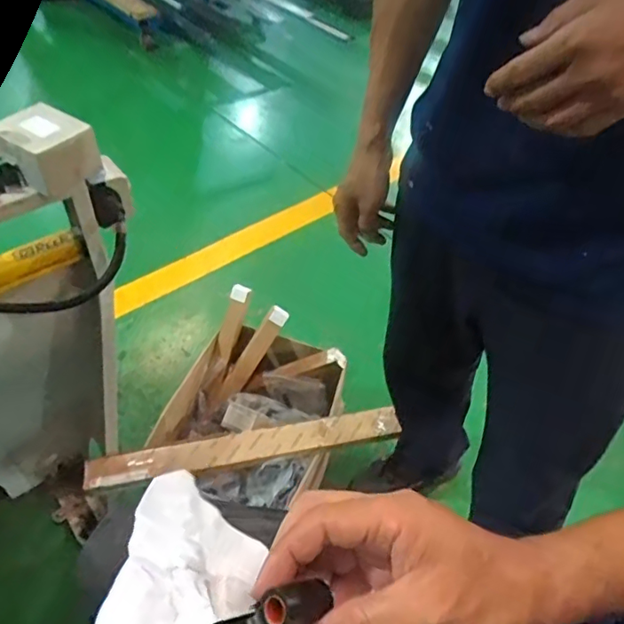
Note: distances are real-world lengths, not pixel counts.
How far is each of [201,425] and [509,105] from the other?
3.325ft

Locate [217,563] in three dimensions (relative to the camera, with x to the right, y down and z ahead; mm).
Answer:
(-64, 169, 376)

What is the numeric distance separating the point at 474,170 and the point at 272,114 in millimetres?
2213

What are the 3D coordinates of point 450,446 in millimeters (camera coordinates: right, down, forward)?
(268, 259, 1093)

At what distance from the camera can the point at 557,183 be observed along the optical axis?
19.59 inches

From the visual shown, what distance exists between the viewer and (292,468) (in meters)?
1.059

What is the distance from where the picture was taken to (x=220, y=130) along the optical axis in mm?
2565

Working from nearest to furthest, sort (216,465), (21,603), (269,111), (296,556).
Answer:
(296,556)
(216,465)
(21,603)
(269,111)

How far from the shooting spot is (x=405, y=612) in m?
0.278

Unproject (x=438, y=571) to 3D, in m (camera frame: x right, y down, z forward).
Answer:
(0.063, 0.129, 0.284)

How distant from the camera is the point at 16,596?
1191 mm

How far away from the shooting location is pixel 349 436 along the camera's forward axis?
3.640 feet

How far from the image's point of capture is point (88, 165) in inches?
30.41

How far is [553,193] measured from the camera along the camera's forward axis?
0.510 m

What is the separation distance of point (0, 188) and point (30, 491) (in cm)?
80.8

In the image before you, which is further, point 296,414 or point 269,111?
point 269,111

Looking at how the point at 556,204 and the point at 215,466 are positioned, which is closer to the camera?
the point at 556,204

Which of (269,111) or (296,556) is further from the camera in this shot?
(269,111)

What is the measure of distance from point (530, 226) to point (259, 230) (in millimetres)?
1373

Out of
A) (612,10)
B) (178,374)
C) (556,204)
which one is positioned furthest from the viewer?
(178,374)

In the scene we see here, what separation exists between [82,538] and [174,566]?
1007mm

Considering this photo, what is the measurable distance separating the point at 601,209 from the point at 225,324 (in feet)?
3.096

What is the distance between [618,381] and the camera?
0.643 m
